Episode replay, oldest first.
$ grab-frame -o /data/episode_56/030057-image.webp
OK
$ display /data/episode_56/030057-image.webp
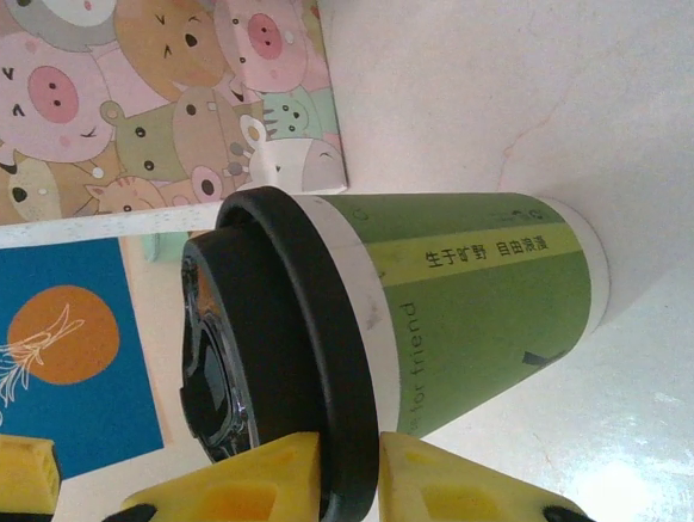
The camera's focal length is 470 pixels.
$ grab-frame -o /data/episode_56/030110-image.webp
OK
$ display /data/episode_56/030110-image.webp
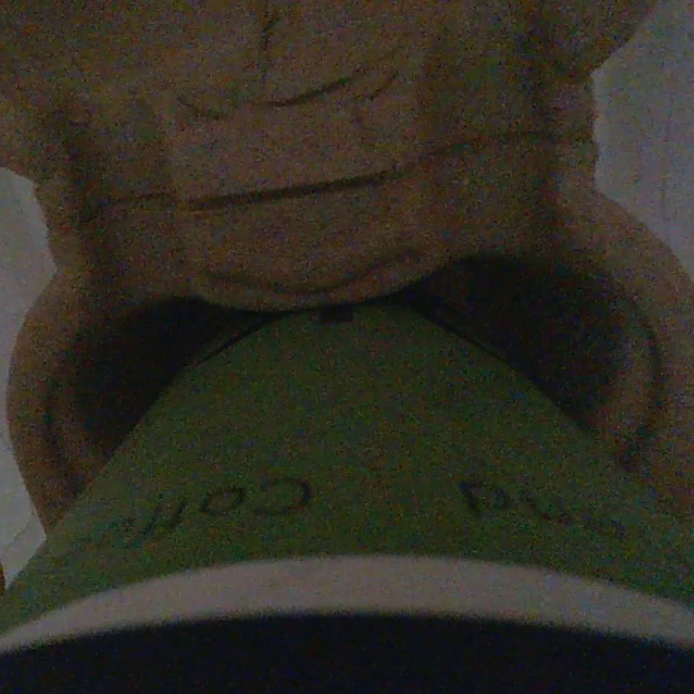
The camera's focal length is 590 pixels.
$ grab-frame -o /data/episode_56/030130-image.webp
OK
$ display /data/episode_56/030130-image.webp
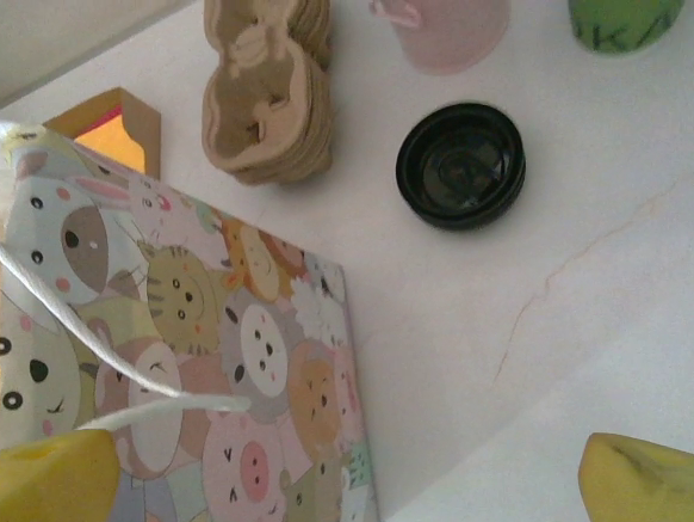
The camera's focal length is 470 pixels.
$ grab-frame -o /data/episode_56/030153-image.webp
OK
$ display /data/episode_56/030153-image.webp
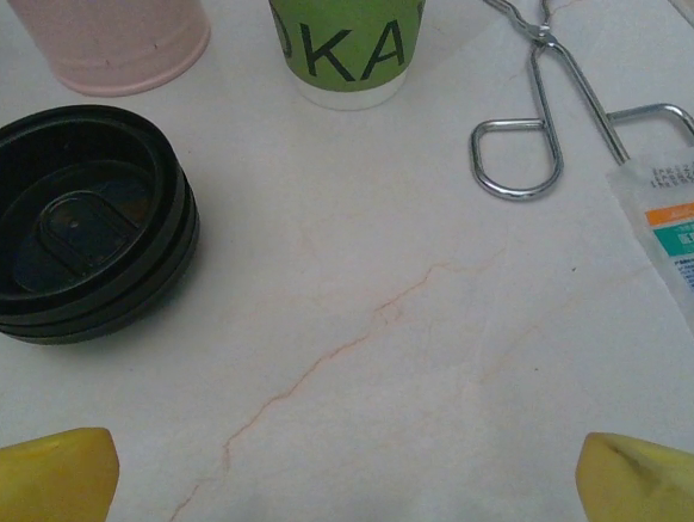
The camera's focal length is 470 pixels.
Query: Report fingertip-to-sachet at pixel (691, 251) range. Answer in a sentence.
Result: The Euclidean distance from the gripper fingertips to the sachet at pixel (691, 251) is 6.8 inches.
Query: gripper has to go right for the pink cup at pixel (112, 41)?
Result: No
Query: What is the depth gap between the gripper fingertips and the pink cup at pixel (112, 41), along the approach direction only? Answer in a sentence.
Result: The pink cup at pixel (112, 41) lies ahead of the gripper tips, along the gripper axis, by 7.1 inches.
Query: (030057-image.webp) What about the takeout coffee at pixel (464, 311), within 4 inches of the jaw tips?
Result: Yes
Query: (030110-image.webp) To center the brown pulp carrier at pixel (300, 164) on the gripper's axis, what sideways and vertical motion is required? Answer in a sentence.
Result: The planar move that aligns the end effector with the brown pulp carrier at pixel (300, 164) is 0.0 inches to the right and 2.4 inches up.
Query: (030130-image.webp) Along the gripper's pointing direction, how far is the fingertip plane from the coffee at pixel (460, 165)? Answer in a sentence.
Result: The gripper's remaining advance to be level with the coffee at pixel (460, 165) is 11.1 inches.
